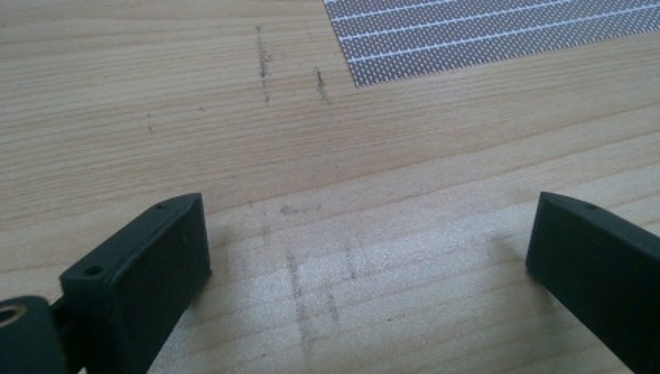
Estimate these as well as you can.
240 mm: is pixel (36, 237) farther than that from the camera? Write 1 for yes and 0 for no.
0

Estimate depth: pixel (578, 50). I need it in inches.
5.3 in or so.

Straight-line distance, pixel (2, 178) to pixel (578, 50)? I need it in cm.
Roughly 21.8 cm.

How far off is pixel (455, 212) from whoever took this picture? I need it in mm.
It's about 106 mm away.

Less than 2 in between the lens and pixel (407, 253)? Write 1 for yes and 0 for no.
0

